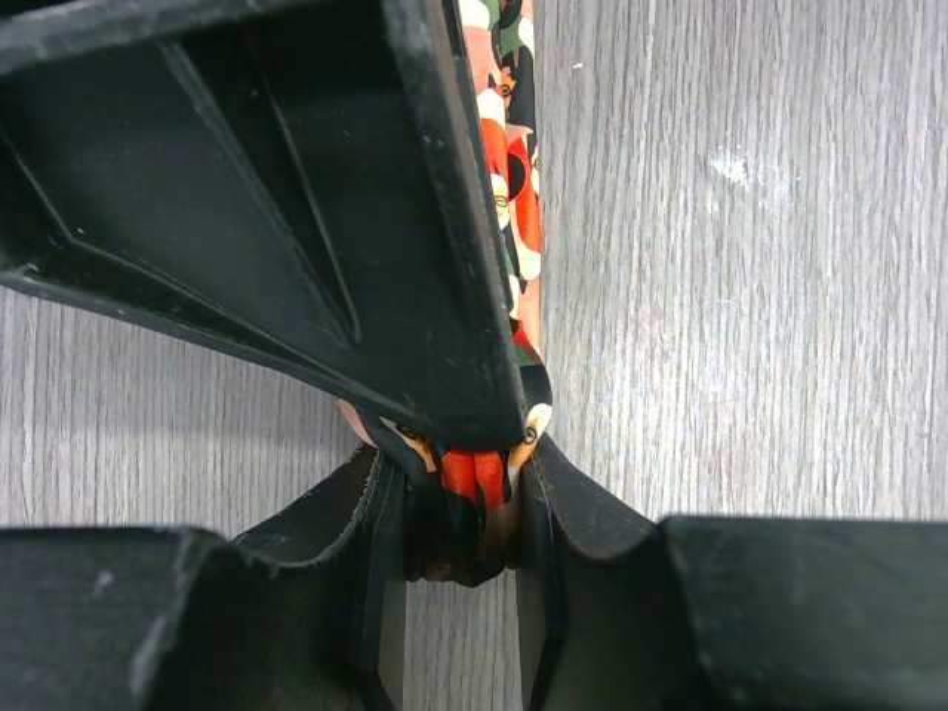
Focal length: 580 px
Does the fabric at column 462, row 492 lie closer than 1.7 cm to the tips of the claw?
no
